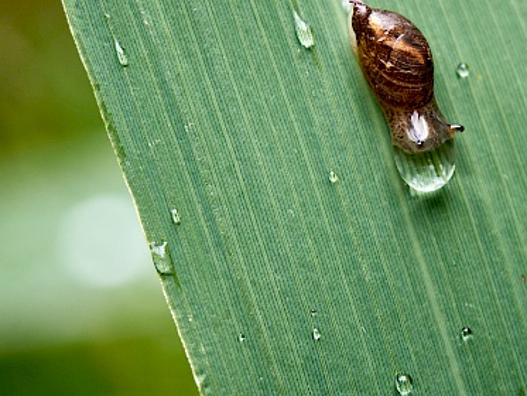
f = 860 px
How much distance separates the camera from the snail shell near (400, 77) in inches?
2.0

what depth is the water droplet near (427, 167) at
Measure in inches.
2.1

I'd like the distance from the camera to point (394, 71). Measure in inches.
2.0

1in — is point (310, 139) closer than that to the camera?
nope

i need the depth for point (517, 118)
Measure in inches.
2.2

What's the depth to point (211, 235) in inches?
2.0

